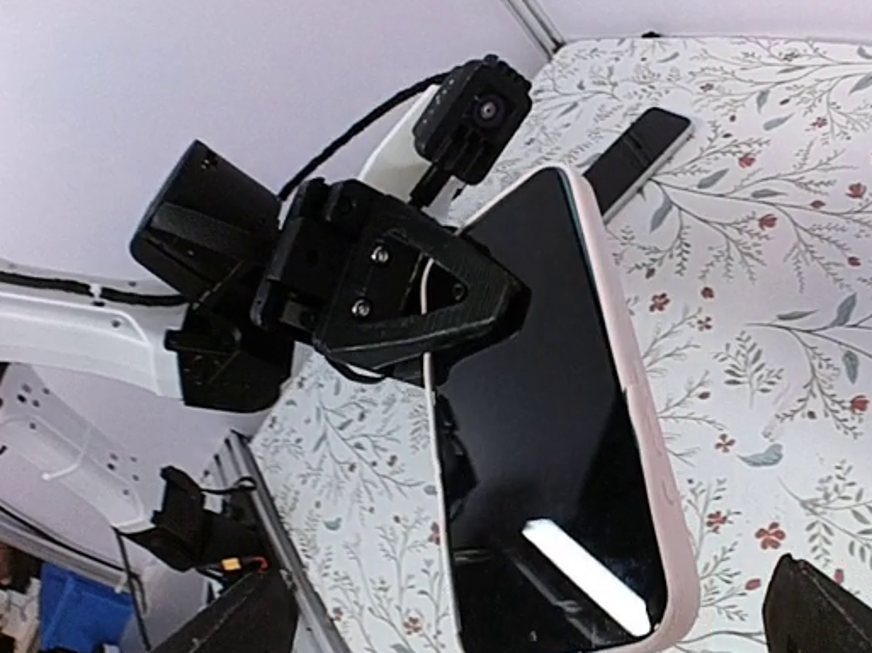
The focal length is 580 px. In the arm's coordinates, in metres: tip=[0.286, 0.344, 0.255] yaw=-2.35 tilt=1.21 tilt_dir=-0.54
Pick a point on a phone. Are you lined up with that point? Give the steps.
Phone: pixel (563, 531)
Where the gripper would land, going straight down: (609, 628)
Offset right in the image ≈ -0.009 m
Offset up in the image ≈ 0.025 m
Image right, in the arm's axes = (cos(yaw), sin(yaw)) = (cos(-2.35), sin(-2.35)) = (-0.703, -0.711)
Image up, in the arm's axes = (-sin(yaw), cos(yaw)) = (0.711, -0.703)
Move = offset right * image right + offset up * image up = -0.009 * (-0.703, -0.711) + 0.025 * (0.711, -0.703) = (0.024, -0.011) m
Goal = tip + move = (0.286, 0.344) + (0.024, -0.011) = (0.310, 0.333) m
Distance to move = sqrt(0.024^2 + (-0.011)^2) = 0.026 m
Lined up (within 0.02 m)? 0.026 >= 0.02, so no
